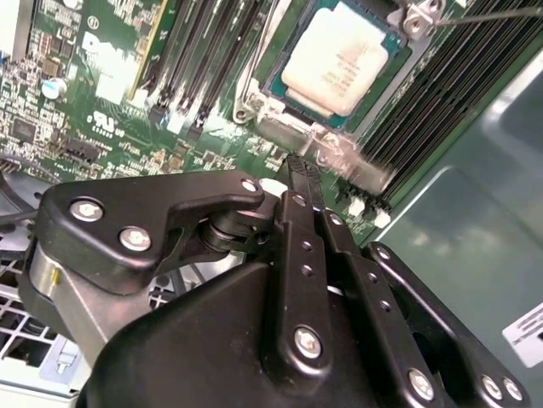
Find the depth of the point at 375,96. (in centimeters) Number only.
18.3
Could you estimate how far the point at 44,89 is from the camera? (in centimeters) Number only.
16.6
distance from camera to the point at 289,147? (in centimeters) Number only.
19.9
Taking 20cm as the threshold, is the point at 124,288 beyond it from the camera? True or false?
False
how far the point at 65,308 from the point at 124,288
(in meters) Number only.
0.014
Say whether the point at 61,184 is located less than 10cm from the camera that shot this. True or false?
True
